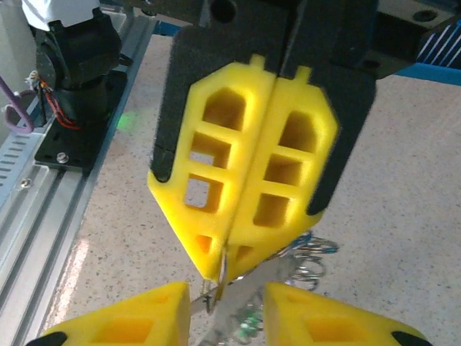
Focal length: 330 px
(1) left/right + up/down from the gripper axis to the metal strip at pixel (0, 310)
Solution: Left: 8.2 inches, down: 6.9 inches.
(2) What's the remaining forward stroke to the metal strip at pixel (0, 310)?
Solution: About 5.8 inches.
